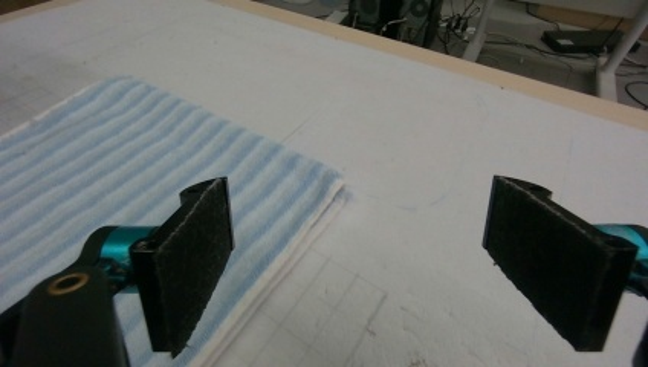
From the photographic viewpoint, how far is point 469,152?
270mm

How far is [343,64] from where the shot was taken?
0.37 metres

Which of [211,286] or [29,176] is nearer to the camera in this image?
[211,286]

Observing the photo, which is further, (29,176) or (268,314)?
(29,176)

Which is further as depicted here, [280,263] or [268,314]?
[280,263]

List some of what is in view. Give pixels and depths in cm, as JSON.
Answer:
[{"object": "towel", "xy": [115, 161], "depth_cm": 26.2}]

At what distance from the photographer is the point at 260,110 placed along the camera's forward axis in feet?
1.01

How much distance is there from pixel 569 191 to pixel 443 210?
0.321 feet

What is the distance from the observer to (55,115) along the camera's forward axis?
0.30 m

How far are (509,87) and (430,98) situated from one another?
9.1 cm

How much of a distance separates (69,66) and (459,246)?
17.11 inches

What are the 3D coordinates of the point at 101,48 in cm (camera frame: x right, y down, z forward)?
(-26.6, -16.1, 39.4)

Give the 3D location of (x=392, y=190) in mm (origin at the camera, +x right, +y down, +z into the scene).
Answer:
(50, 5, 242)

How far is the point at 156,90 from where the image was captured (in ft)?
1.08

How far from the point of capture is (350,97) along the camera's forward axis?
0.32 metres

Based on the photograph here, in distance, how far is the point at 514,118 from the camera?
0.30m

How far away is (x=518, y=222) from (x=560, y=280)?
1.8 centimetres

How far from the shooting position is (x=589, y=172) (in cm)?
25.5
